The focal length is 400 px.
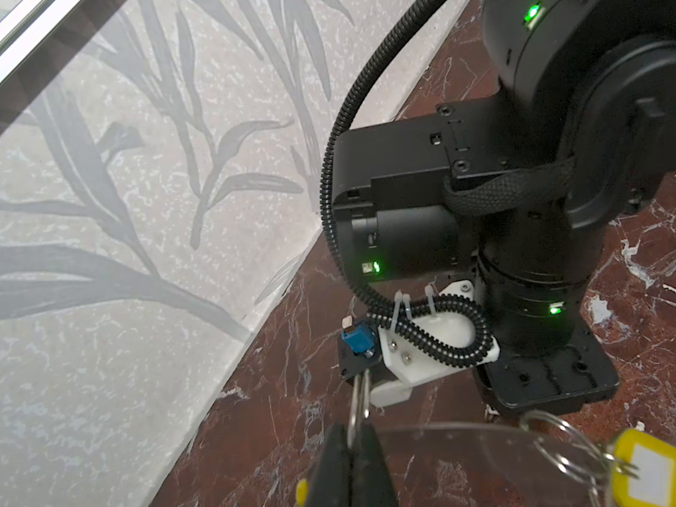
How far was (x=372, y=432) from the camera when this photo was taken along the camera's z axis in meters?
0.091

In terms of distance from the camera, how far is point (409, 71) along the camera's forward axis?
2.157ft

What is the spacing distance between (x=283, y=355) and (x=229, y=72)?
0.343 meters

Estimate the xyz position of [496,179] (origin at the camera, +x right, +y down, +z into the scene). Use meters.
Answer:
(0.060, -0.026, 0.148)

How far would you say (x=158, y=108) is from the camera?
477 millimetres

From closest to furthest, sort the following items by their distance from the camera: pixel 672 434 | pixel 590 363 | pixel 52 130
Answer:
pixel 590 363, pixel 672 434, pixel 52 130

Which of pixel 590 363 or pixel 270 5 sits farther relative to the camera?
pixel 270 5

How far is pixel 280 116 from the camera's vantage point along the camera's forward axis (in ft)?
1.852

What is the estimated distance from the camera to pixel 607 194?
0.132 m

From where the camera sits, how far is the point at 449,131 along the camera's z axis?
16.6cm

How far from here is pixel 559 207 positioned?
15.2 centimetres

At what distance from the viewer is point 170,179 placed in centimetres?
50.4

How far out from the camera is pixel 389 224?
0.565 feet

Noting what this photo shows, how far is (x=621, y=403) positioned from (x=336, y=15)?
0.556 m

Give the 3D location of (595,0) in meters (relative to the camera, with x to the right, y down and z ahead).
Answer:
(0.069, -0.063, 0.100)

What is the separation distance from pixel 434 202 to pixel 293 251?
467 mm

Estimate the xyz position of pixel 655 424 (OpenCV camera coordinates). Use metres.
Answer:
(0.201, 0.100, 0.257)

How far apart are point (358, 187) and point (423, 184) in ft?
0.086

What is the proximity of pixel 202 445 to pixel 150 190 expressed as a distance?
29.9 cm

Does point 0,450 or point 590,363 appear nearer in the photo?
point 590,363

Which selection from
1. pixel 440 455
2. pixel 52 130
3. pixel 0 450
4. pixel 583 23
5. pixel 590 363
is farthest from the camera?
pixel 0 450

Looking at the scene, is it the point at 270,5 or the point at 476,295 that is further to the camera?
the point at 270,5

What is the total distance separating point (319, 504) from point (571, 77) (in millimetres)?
122
